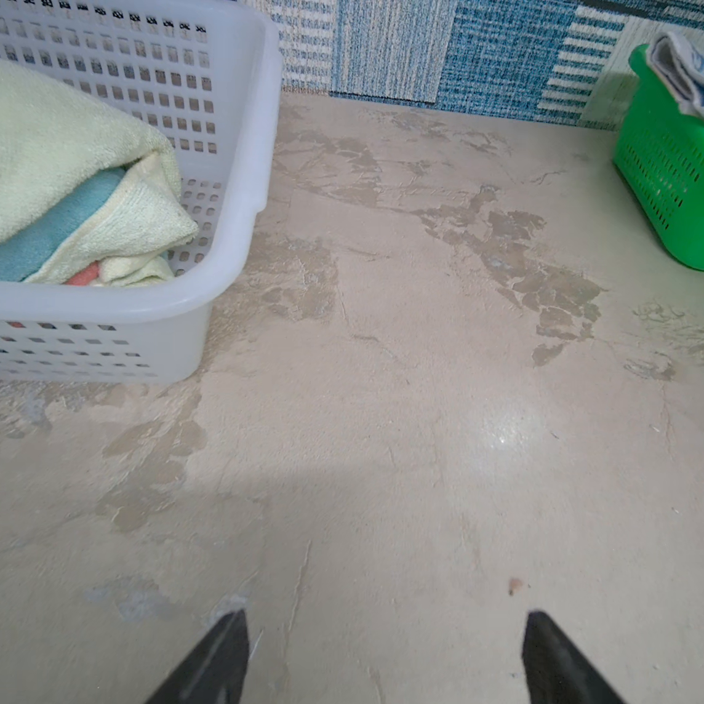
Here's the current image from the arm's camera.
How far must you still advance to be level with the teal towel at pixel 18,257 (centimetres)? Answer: 12.9 cm forward.
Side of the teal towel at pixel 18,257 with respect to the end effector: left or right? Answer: Should be left.
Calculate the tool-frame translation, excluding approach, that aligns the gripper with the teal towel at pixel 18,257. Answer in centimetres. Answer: Move the gripper 16.6 cm left and 4.1 cm up.
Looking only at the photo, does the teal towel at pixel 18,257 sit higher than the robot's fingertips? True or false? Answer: True.
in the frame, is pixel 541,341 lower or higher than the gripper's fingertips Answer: In the frame, pixel 541,341 appears higher than the gripper's fingertips.
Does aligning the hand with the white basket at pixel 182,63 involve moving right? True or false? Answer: false
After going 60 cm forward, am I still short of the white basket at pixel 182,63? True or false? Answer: false
